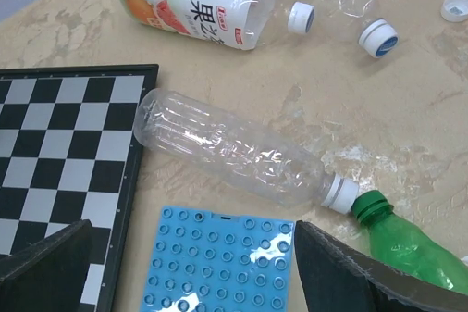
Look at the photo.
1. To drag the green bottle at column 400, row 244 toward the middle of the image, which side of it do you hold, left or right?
Left.
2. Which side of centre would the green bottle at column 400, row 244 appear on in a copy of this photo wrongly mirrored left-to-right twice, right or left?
Right.
